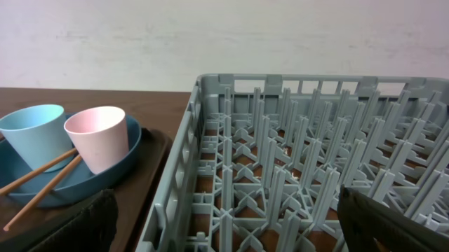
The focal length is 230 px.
How far do the fingertips need to slide left or right to match up with the pink cup at 92,120, in cm? -> left 19.1 centimeters
Tell me the along-axis distance from the gripper's tips to the pink cup at 92,120. Answer in cm. -> about 23.1 centimeters
